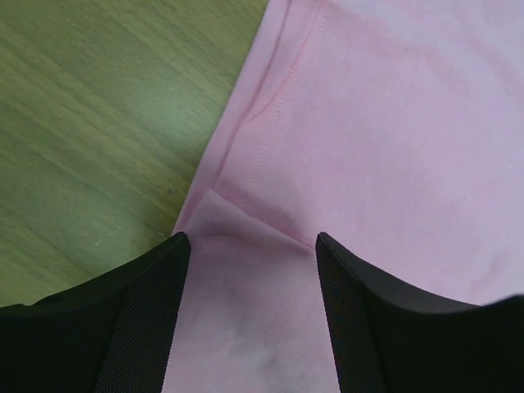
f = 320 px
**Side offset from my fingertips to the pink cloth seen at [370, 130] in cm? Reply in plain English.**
6.2 cm to the right, more or less.

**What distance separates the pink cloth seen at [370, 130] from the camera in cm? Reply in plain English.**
Around 16.9 cm.

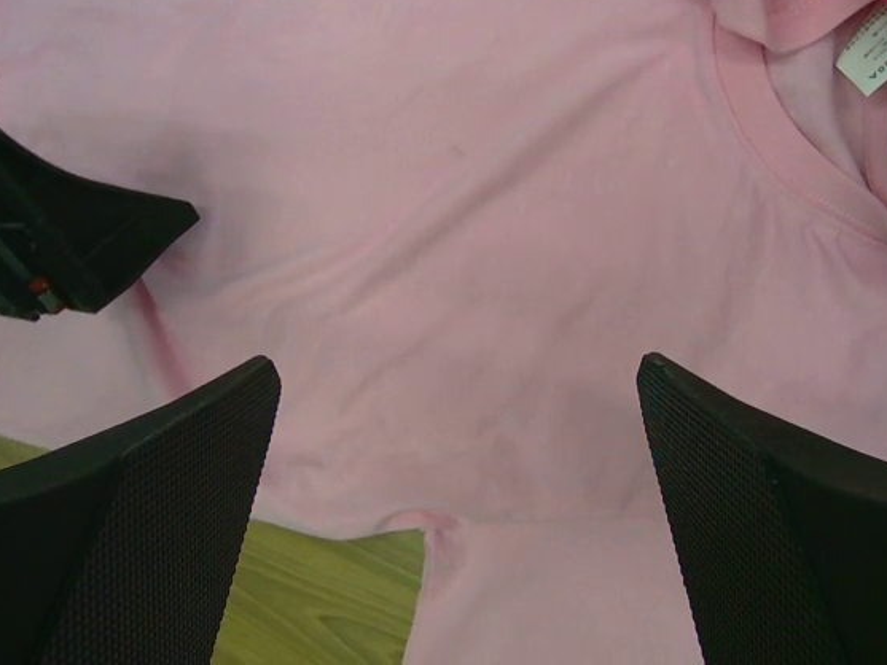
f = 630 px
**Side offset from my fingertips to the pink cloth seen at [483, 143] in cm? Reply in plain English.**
0.9 cm to the right, more or less.

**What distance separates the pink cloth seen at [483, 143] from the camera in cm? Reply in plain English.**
Around 30.7 cm.

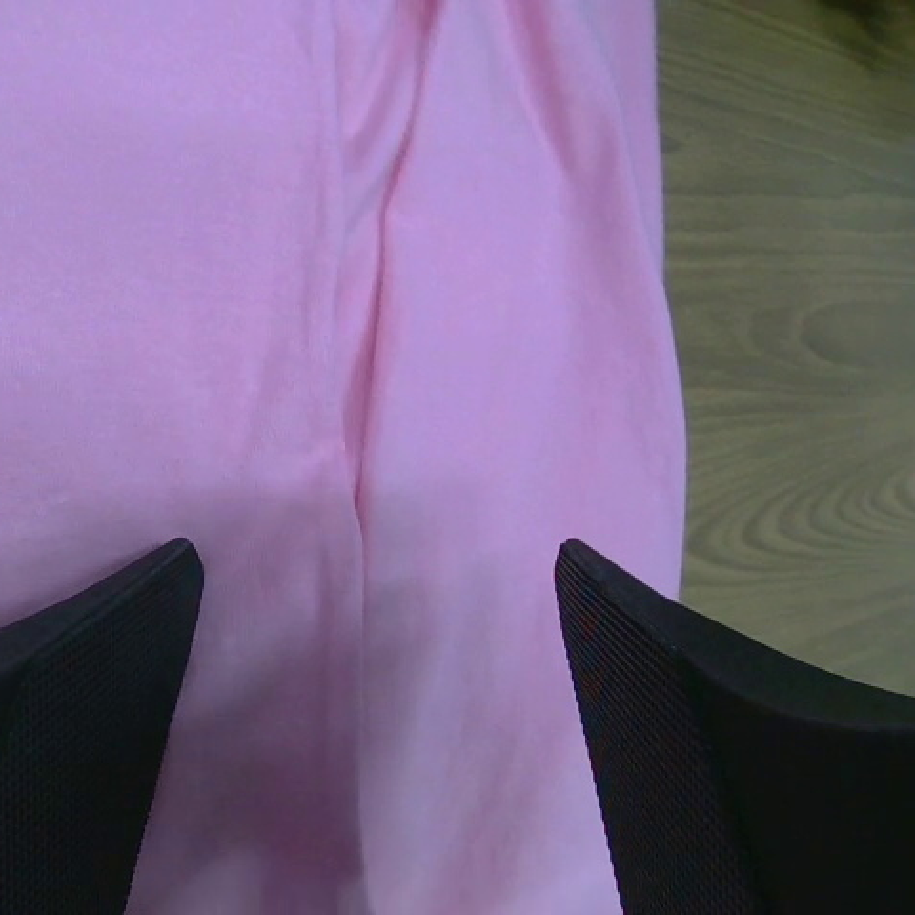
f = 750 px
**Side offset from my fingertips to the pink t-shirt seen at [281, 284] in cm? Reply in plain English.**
2.0 cm to the left, more or less.

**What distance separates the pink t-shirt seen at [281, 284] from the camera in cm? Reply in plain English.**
Around 16.2 cm.

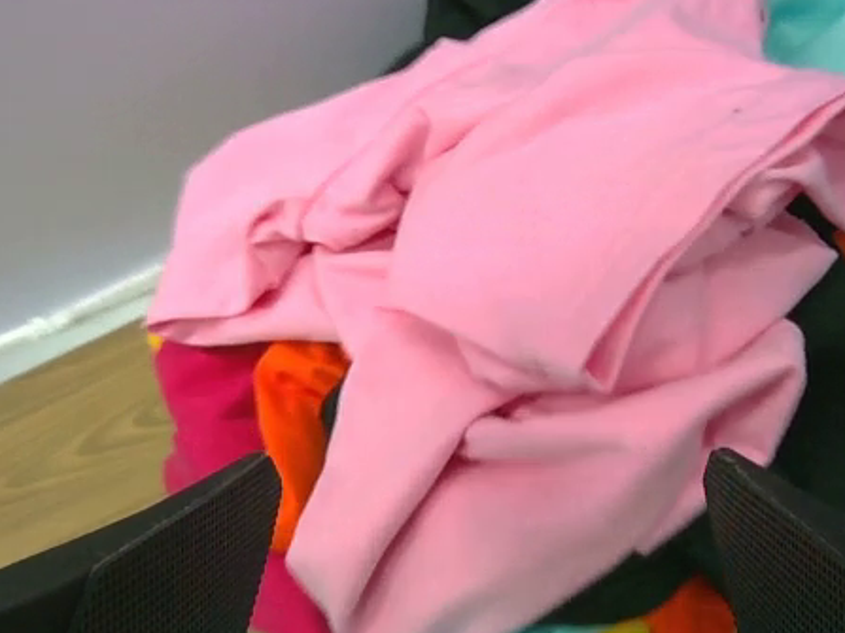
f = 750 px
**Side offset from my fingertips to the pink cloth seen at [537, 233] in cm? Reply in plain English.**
1.3 cm to the right, more or less.

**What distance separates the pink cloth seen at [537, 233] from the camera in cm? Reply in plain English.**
Around 20.8 cm.

